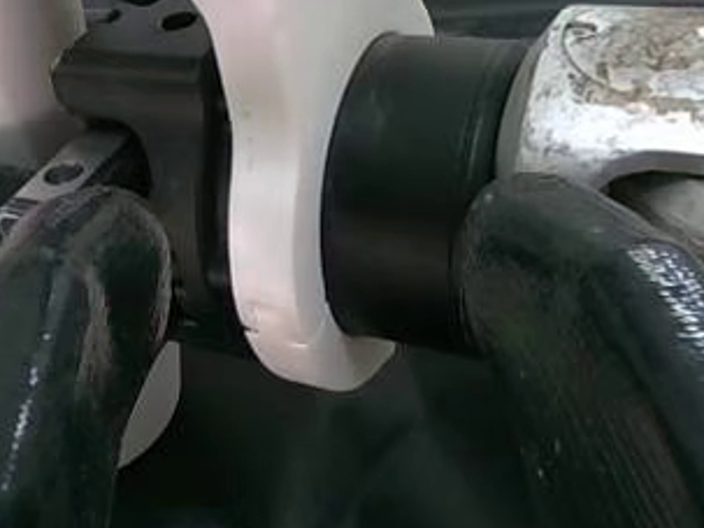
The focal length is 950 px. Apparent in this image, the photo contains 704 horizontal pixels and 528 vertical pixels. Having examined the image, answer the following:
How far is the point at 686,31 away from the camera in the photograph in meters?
0.115

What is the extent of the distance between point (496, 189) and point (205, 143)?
37 mm

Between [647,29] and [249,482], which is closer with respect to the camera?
[647,29]

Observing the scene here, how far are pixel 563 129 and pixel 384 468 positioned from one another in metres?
0.105

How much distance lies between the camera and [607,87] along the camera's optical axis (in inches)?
4.33

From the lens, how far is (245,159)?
11.6 centimetres

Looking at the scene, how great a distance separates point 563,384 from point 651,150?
0.111 feet

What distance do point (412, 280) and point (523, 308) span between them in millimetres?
29

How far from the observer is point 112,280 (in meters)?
0.083

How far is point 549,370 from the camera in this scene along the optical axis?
0.281ft

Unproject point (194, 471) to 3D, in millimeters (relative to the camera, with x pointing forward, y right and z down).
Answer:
(191, -31, 40)

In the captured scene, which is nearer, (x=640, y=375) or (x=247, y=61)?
(x=640, y=375)

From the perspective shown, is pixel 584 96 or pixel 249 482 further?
pixel 249 482

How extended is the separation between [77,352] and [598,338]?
3.9 cm

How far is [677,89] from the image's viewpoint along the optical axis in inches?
4.29

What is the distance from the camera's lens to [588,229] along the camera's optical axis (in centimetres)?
8.6

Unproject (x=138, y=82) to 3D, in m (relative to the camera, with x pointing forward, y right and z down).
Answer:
(0.120, -0.027, -0.024)

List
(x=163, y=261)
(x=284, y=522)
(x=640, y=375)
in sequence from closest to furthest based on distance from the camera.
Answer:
(x=640, y=375) < (x=163, y=261) < (x=284, y=522)

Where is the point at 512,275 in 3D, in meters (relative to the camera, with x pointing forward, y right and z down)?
(0.095, 0.016, 0.001)

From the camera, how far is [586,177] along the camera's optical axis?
105 millimetres

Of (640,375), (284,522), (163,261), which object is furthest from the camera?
(284,522)

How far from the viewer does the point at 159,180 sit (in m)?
0.125

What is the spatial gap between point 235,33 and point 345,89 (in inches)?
0.77
